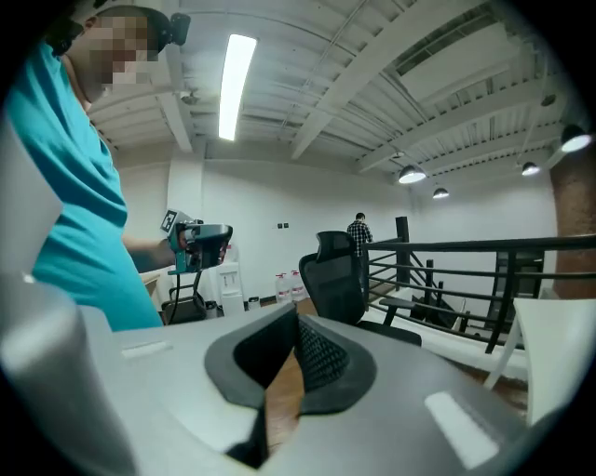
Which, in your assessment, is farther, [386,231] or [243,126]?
[386,231]

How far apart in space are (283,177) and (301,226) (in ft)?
3.786

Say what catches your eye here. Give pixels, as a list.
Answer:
- chair [336,278]

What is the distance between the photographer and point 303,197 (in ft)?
10.071

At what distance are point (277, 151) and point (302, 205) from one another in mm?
1404

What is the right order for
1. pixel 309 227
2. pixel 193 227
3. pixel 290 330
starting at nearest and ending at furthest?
pixel 290 330 → pixel 193 227 → pixel 309 227

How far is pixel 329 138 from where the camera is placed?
2719 mm

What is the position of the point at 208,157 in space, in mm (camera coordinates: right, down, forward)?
(-1787, -1522, 2482)

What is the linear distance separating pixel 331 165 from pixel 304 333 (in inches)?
151.56

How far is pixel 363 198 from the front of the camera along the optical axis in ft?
11.772

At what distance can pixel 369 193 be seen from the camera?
12.048ft

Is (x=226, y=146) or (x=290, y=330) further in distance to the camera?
(x=226, y=146)

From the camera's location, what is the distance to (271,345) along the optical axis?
7.4 cm

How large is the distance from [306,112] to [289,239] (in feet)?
8.054

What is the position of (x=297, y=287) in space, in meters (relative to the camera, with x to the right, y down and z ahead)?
(0.073, 1.125, 2.626)

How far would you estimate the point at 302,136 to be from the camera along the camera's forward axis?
246.1 cm

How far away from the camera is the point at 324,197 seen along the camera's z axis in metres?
3.234

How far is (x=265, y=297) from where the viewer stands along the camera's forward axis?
264.6 cm
